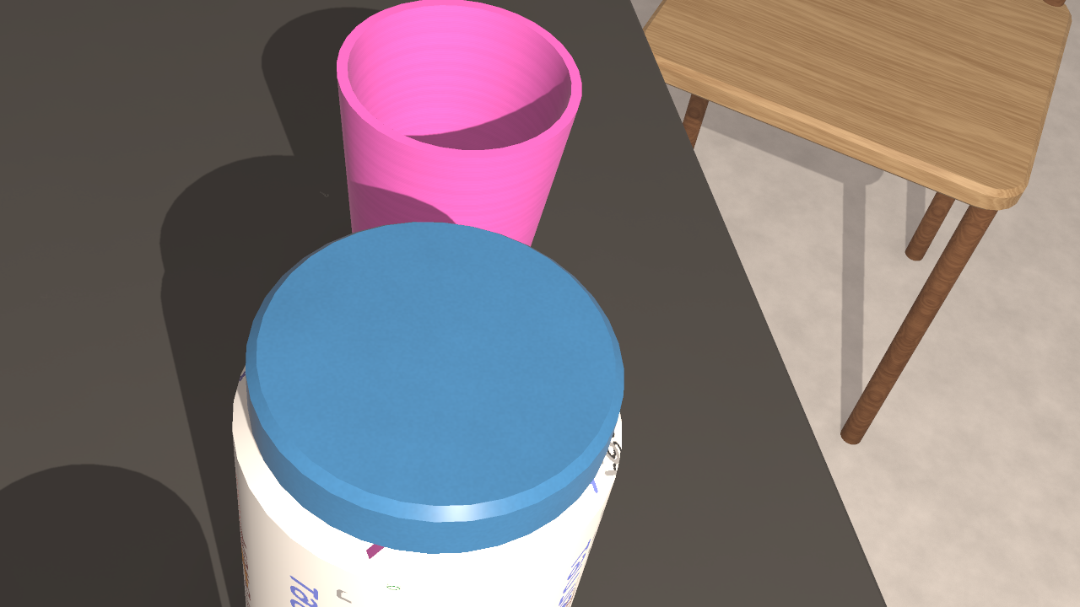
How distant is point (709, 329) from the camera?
0.45m

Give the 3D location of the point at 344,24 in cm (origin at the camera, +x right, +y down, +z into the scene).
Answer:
(-8.4, -12.0, 53.0)

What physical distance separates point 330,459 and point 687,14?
123.7 cm

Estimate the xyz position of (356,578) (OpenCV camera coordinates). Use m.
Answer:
(-0.033, 0.050, 0.224)

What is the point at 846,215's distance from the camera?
6.210 ft

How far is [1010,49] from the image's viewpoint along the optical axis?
1.43 metres

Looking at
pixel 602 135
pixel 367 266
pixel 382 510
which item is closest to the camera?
pixel 382 510

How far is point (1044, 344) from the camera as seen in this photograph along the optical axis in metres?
1.77

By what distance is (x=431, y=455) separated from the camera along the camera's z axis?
218mm

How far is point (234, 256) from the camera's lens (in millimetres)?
437

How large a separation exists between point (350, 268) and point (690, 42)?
1.16 metres

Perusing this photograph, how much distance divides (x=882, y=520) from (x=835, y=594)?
1214mm

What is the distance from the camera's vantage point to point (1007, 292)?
183.2 cm

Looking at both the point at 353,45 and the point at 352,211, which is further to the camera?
the point at 352,211

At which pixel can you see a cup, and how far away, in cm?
[455,103], 39.1 cm

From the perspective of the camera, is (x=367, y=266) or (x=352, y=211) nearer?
(x=367, y=266)

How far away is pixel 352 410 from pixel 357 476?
0.01m

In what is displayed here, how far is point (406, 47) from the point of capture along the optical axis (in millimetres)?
371
